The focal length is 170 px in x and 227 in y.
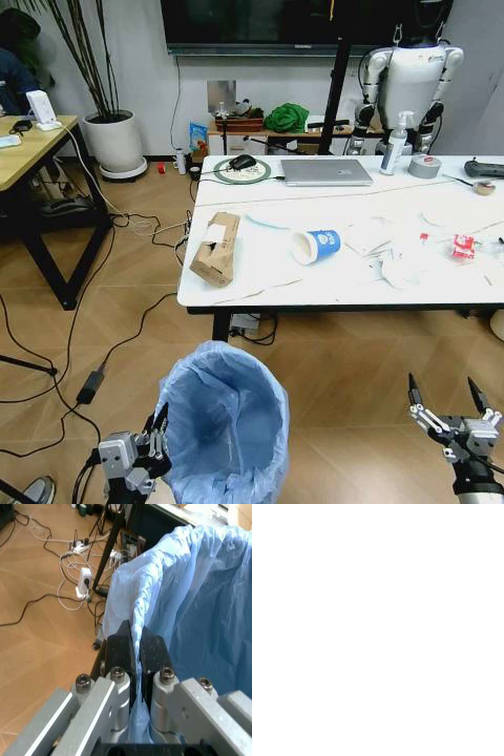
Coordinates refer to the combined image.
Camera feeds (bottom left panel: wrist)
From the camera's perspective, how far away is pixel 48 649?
36.77 inches

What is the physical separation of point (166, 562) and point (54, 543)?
165.4 centimetres

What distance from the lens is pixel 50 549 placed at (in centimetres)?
144.9

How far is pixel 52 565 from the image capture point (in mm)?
1346

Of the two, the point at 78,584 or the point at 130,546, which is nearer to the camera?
the point at 78,584

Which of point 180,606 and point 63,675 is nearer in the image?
point 180,606

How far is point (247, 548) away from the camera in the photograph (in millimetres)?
160

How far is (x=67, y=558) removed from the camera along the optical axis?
1.48 m

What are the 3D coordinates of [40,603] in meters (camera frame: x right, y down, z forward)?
(-0.565, -0.131, 1.088)

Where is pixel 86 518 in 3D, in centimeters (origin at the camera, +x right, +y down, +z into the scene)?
(-49.5, -105.6, 211.5)

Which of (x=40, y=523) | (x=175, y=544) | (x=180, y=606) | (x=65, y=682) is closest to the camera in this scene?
(x=175, y=544)

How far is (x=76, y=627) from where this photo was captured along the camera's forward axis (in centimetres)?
110.1

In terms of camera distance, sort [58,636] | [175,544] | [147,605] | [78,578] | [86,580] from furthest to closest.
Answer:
[78,578] → [86,580] → [58,636] → [175,544] → [147,605]

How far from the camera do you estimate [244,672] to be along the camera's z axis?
0.664ft

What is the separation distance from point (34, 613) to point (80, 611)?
299mm

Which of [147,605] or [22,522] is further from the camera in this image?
[22,522]

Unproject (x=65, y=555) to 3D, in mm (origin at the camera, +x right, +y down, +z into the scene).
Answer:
(-537, -498, 1489)

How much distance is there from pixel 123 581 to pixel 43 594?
1.17 meters

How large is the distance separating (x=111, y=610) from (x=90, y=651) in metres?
0.93

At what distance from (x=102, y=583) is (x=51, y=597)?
443 mm

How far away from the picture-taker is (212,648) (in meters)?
0.21

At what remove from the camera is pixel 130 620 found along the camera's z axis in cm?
11.9

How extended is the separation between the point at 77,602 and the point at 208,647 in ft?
3.70
